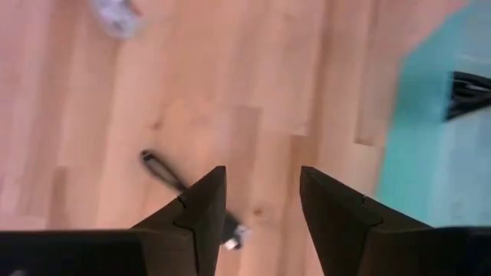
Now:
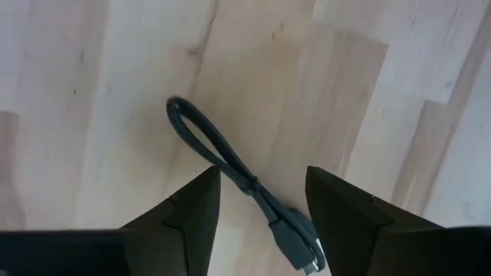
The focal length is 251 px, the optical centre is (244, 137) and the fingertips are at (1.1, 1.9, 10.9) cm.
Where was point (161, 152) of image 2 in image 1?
[141, 185]
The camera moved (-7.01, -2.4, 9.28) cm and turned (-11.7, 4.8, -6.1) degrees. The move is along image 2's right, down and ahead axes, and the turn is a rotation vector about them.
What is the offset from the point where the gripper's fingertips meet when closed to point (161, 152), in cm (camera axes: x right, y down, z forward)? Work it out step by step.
In image 1: (141, 185)
Lens distortion: small
With the camera's turn undone = (141, 185) rotated by (11.7, -4.8, 6.1) degrees = (115, 122)
Shift in x = 115 − 161 = -46 px
Pixels from centre = 115 − 244 = -129 px
Depth = (focal length × move right − pixels from centre × move ahead) / shift = (251 × (-7.01) − (-129) × 9.28) / (-46) = (-1759.51 − (-1197.12)) / (-46) = -562.39 / (-46) = 12.2 cm
Right of the camera = (x − centre x) × depth / focal length = (161 − 244) × 12.2 / 251 = -4.0 cm
Down from the camera = (y − centre y) × depth / focal length = (152 − 137) × 12.2 / 251 = 0.7 cm
Offset = (right, down, depth) − fingertips = (-4.0, 0.7, 12.2) − (1.1, 1.9, 10.9) = (-5.1, -1.2, 1.3) cm
If I closed now, would that point be between the fingertips? no
